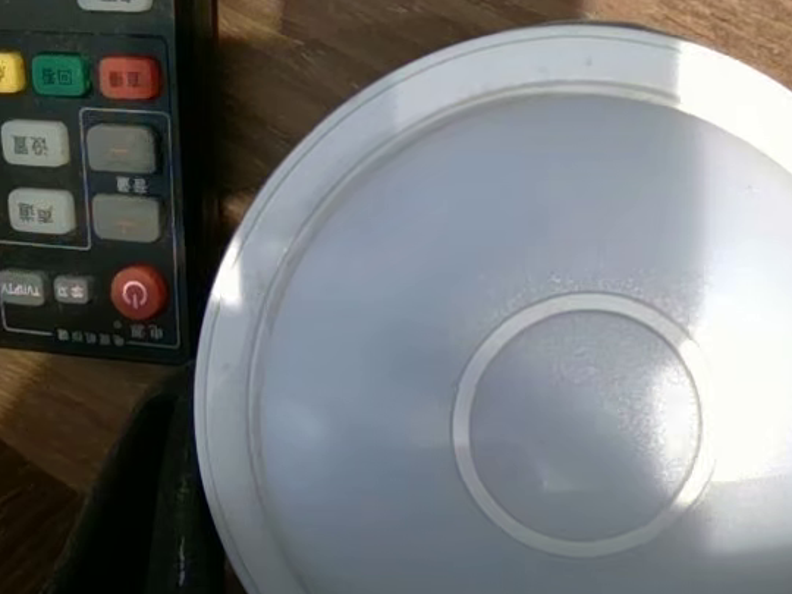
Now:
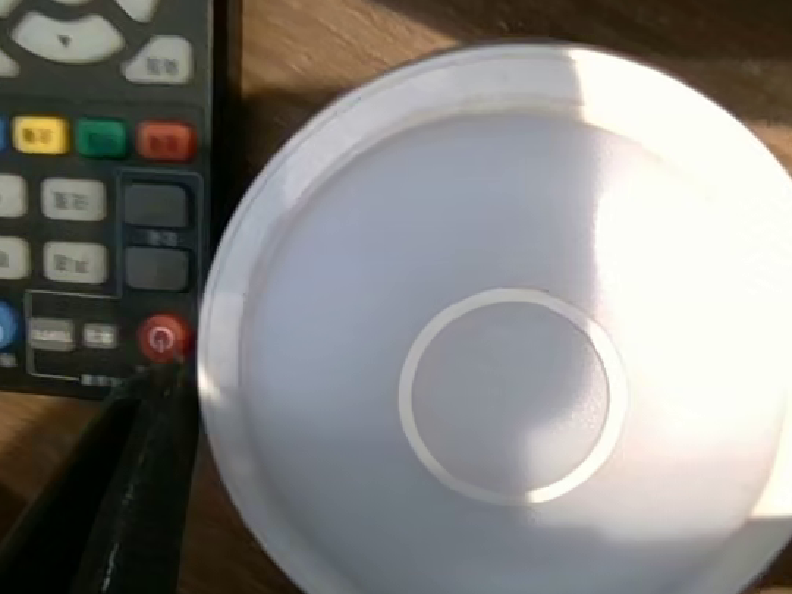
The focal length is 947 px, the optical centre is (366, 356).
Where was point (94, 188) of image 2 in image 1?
[55, 130]
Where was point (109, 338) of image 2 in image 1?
[80, 291]
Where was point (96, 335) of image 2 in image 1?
[67, 288]
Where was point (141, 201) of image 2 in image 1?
[106, 144]
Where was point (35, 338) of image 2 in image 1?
[6, 291]
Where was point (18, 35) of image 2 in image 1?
out of view
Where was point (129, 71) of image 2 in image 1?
out of view
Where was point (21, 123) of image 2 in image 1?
out of view
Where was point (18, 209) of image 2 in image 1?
out of view
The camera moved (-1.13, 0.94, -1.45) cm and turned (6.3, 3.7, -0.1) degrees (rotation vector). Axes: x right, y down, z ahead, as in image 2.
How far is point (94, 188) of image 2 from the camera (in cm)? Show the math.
Same point in image 1: (55, 130)
Lens distortion: small
Corrected for the turn = (55, 130) rotated by (-6.3, -3.7, 0.1) degrees = (-7, 233)
Shift in x = -7 - 94 = -101 px
Pixels from centre = -7 - 366 = -373 px
Depth = (focal length * move right - pixels from centre * move ahead) / shift = (947 * (-1.13) - (-373) * (-1.45)) / (-101) = (-1070.11 - 540.85) / (-101) = -1610.96 / (-101) = 16.0 cm
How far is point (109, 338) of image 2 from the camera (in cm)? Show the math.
Same point in image 1: (80, 291)
Lens distortion: small
Corrected for the turn = (80, 291) rotated by (-6.3, -3.7, 0.1) degrees = (12, 394)
Shift in x = 12 - 109 = -97 px
Pixels from centre = 12 - 366 = -354 px
Depth = (focal length * move right - pixels from centre * move ahead) / shift = (947 * (-1.13) - (-354) * (-1.45)) / (-97) = (-1070.11 - 513.3) / (-97) = -1583.41 / (-97) = 16.3 cm
